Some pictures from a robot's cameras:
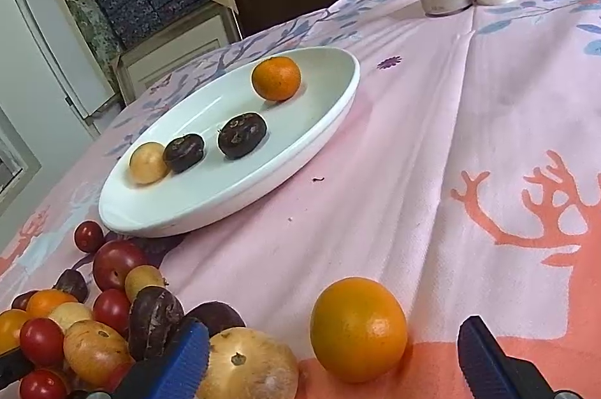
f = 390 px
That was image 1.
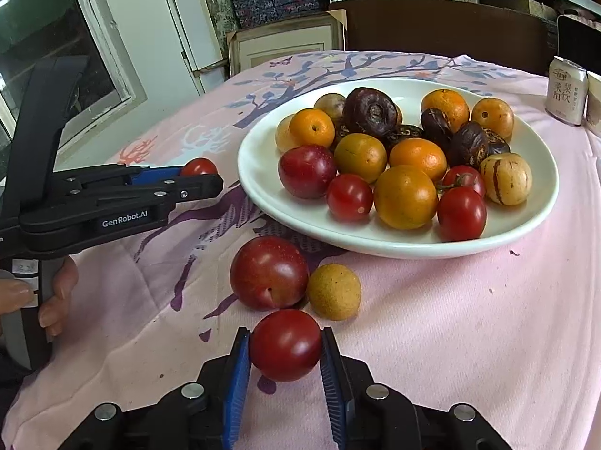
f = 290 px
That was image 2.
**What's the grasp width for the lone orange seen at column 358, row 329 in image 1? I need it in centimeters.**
3.6

